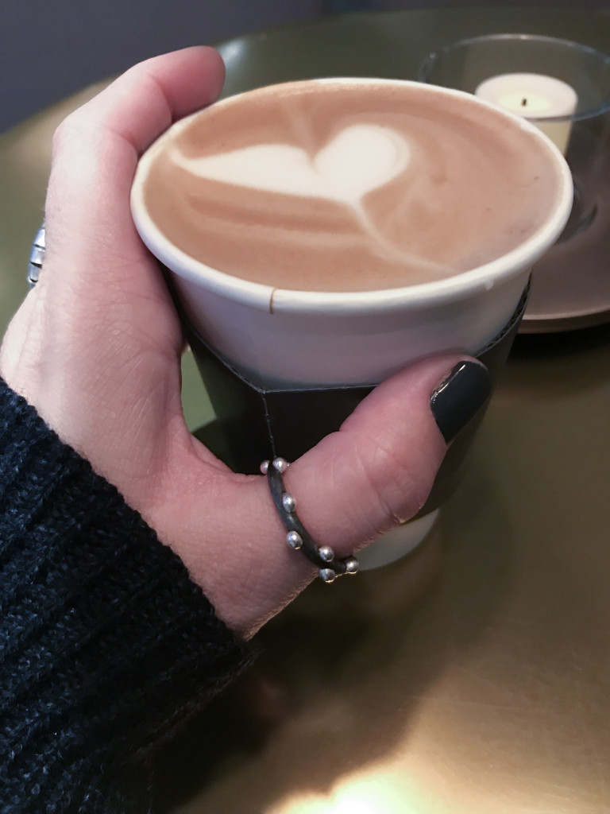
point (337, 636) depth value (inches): 9.8
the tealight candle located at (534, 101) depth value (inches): 14.9
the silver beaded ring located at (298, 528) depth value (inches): 7.7
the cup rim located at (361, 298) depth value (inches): 7.1
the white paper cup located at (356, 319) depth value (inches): 7.3
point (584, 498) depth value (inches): 10.7
